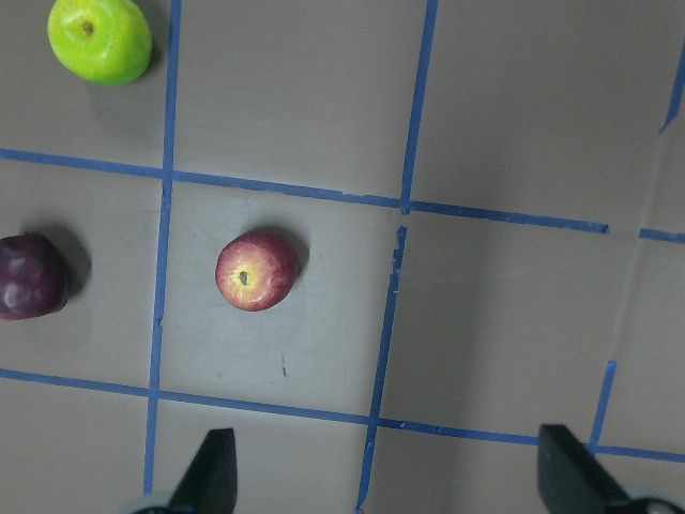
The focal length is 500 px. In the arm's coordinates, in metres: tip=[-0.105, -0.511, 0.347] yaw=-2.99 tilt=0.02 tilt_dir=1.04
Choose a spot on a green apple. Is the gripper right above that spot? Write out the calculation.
Green apple: pixel (101, 38)
Going straight down, the gripper lands at: (365, 269)
Error right in the picture ≈ -0.220 m
Error up in the picture ≈ 0.211 m
Picture right, in the arm's axes = (cos(yaw), sin(yaw)) = (cos(-2.99), sin(-2.99)) = (-0.989, -0.151)
Picture up, in the arm's axes = (-sin(yaw), cos(yaw)) = (0.151, -0.989)
Move = error right × picture right + error up × picture up = -0.220 × (-0.989, -0.151) + 0.211 × (0.151, -0.989) = (0.249, -0.175) m
Goal = tip + move = (-0.105, -0.511) + (0.249, -0.175) = (0.144, -0.686) m
Distance to move = √(0.249² + (-0.175)²) = 0.304 m
Lined up (within 0.02 m)? 0.304 ≥ 0.02, so no
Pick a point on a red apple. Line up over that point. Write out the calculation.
Red apple: pixel (258, 265)
Going straight down, the gripper lands at: (365, 269)
Error right in the picture ≈ -0.098 m
Error up in the picture ≈ 0.015 m
Picture right, in the arm's axes = (cos(yaw), sin(yaw)) = (cos(-2.99), sin(-2.99)) = (-0.989, -0.151)
Picture up, in the arm's axes = (-sin(yaw), cos(yaw)) = (0.151, -0.989)
Move = error right × picture right + error up × picture up = -0.098 × (-0.989, -0.151) + 0.015 × (0.151, -0.989) = (0.099, 0.000) m
Goal = tip + move = (-0.105, -0.511) + (0.099, 0.000) = (-0.006, -0.511) m
Distance to move = √(0.099² + 0.000²) = 0.099 m
Lined up before the move (within 0.02 m)? 0.099 ≥ 0.02, so no
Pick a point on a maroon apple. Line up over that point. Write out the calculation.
Maroon apple: pixel (34, 272)
Going straight down, the gripper lands at: (365, 269)
Error right in the picture ≈ -0.308 m
Error up in the picture ≈ 0.011 m
Picture right, in the arm's axes = (cos(yaw), sin(yaw)) = (cos(-2.99), sin(-2.99)) = (-0.989, -0.151)
Picture up, in the arm's axes = (-sin(yaw), cos(yaw)) = (0.151, -0.989)
Move = error right × picture right + error up × picture up = -0.308 × (-0.989, -0.151) + 0.011 × (0.151, -0.989) = (0.306, 0.036) m
Goal = tip + move = (-0.105, -0.511) + (0.306, 0.036) = (0.201, -0.475) m
Distance to move = √(0.306² + 0.036²) = 0.308 m
Lined up before the move (within 0.02 m)? 0.308 ≥ 0.02, so no
